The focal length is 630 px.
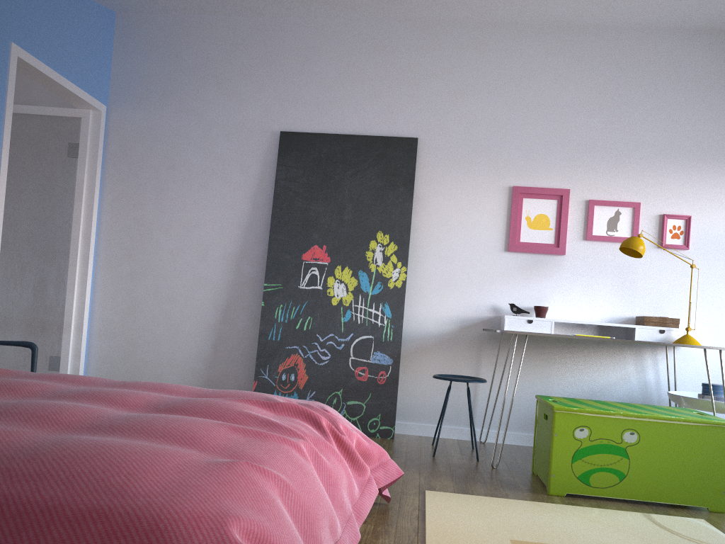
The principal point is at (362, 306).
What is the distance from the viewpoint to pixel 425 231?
14.0ft

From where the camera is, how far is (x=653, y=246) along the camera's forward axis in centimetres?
412

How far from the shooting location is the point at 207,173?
175 inches

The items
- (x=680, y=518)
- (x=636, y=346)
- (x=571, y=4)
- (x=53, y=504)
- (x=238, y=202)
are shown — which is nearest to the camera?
(x=53, y=504)

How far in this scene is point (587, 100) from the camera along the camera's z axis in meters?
4.19

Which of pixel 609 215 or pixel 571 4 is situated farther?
pixel 609 215

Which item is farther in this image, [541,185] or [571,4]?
[541,185]

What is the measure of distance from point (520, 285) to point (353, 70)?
73.8 inches

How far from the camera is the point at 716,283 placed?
13.4ft

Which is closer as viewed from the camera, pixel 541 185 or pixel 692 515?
pixel 692 515

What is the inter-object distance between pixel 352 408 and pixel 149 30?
3.05 m

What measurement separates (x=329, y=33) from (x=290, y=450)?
3.59m

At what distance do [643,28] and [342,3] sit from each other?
201 cm

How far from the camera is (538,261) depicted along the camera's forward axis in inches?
165

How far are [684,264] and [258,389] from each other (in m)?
2.91

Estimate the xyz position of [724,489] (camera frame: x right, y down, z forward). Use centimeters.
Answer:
(165, 83, 285)

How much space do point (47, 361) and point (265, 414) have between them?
3.17 metres

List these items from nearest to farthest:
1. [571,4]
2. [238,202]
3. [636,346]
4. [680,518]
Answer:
[680,518], [571,4], [636,346], [238,202]

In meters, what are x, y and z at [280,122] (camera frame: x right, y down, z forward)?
(-0.58, -1.29, 4.39)

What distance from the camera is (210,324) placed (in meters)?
4.40

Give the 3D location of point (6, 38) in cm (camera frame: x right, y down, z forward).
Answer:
(-194, -146, 343)

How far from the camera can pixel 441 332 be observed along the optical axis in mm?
4244

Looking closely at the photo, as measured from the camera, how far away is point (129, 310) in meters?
4.46
